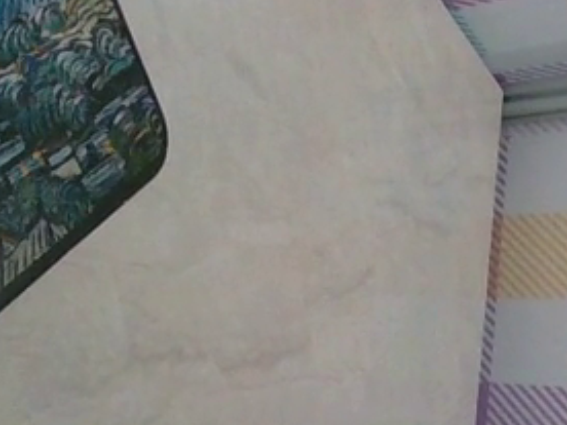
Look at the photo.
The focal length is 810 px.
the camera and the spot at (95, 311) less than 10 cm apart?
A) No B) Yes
A)
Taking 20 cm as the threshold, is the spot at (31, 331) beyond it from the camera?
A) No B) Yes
B)
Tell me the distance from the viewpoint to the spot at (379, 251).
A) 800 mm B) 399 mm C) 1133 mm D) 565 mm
D)
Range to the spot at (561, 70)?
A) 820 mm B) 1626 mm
A)
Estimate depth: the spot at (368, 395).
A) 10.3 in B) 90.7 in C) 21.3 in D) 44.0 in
C)
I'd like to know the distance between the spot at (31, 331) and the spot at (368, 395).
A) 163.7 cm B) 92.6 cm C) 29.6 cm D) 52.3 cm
C)
